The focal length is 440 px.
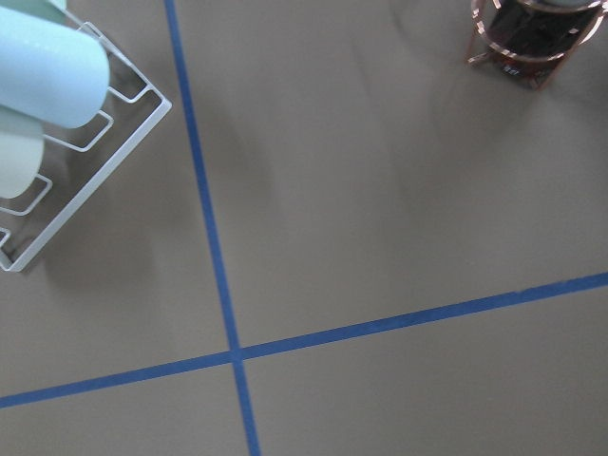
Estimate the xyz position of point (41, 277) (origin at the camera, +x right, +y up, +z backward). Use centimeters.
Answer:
(-25.2, -4.5, -42.2)

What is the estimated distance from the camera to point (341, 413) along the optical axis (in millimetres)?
352

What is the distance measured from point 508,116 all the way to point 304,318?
0.23 m

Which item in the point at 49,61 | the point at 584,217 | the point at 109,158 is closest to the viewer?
the point at 49,61

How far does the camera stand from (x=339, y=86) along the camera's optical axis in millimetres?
383

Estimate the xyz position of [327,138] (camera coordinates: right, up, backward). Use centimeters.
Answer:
(2.0, 7.9, -38.0)

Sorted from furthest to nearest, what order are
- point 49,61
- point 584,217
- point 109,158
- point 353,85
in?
point 109,158, point 353,85, point 584,217, point 49,61

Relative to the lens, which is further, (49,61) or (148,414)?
(148,414)

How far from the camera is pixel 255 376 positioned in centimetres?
36.9

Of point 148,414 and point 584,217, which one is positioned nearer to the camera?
point 584,217

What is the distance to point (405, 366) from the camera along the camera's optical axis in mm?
346

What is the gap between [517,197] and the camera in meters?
0.34

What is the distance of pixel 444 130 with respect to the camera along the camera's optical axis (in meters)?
0.36

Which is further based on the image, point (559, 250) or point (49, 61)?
point (559, 250)

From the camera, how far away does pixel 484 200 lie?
0.35m

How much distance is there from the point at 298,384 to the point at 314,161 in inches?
7.36

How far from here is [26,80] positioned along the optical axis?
29.0cm

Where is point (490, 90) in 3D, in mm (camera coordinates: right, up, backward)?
(150, 113, -357)

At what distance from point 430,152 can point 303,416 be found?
23.8cm

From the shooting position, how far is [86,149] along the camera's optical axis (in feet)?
1.39

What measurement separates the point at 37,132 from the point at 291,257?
0.22 metres

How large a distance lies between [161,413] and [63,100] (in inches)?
10.42

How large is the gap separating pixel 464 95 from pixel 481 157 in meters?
0.05
